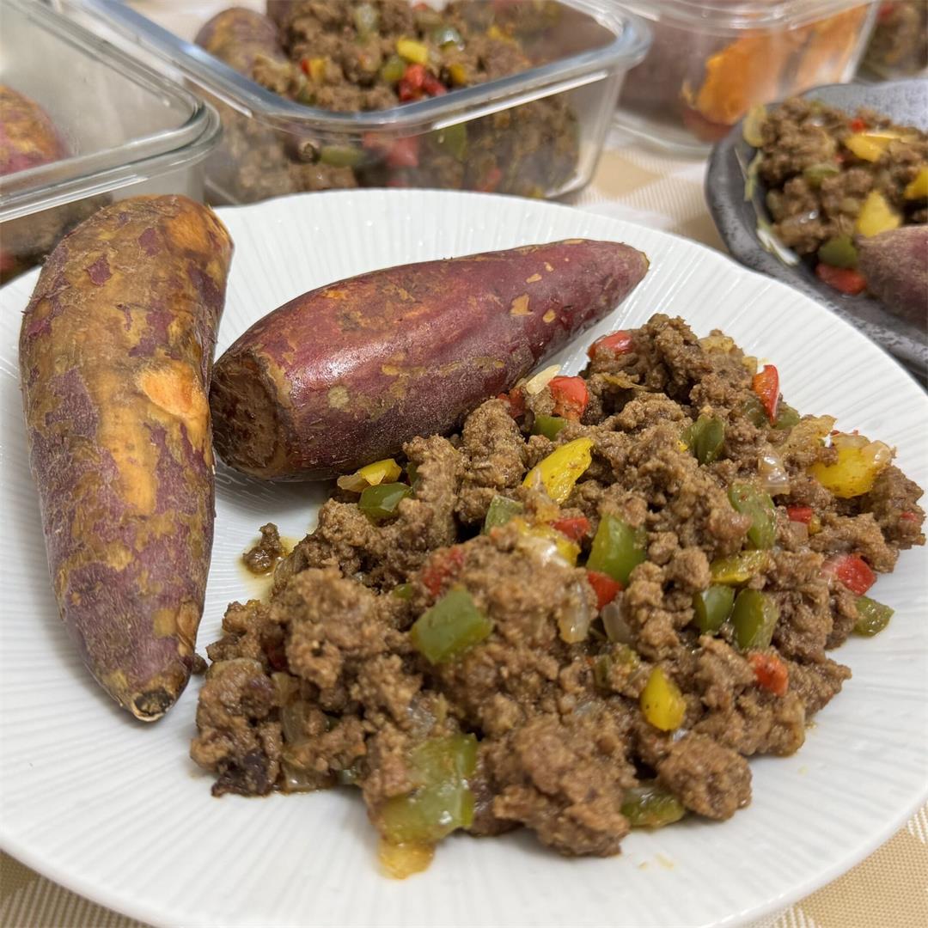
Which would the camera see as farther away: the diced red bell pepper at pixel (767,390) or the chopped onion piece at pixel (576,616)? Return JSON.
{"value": "diced red bell pepper"}
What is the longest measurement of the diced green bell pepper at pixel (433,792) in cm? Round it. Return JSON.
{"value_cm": 3}
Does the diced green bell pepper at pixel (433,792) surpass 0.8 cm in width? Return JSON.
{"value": true}
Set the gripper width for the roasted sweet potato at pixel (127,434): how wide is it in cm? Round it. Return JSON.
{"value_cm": 4}
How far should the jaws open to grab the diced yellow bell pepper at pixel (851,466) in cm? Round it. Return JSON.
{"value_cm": 2}
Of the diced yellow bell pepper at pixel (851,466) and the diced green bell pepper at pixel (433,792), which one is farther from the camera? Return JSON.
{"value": "diced yellow bell pepper"}
